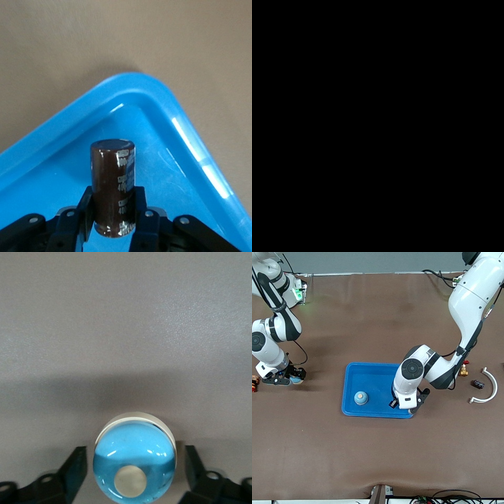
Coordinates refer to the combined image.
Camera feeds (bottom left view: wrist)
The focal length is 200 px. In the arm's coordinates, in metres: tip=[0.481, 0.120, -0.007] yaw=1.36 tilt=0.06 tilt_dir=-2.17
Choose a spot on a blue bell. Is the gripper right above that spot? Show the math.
Blue bell: at (135, 459)
Where the gripper would land: (135, 452)
Error right in the image ≈ 0.005 m
Error up in the image ≈ 0.015 m (as if seen from straight overhead; perspective puts the point's pixel below the landing spot)
Image right, in the arm's axes = (cos(yaw), sin(yaw)) = (cos(1.36), sin(1.36)) = (0.209, 0.978)
Image up, in the arm's axes = (-sin(yaw), cos(yaw)) = (-0.978, 0.209)
Move = error right · image right + error up · image up = 0.005 · (0.209, 0.978) + 0.015 · (-0.978, 0.209) = (-0.014, 0.008) m
Goal = tip + move = (0.481, 0.120) + (-0.014, 0.008) = (0.467, 0.128) m
Length of the move = √((-0.014)² + 0.008²) = 0.016 m
Lined up (within 0.02 m)? 0.016 < 0.02, so yes
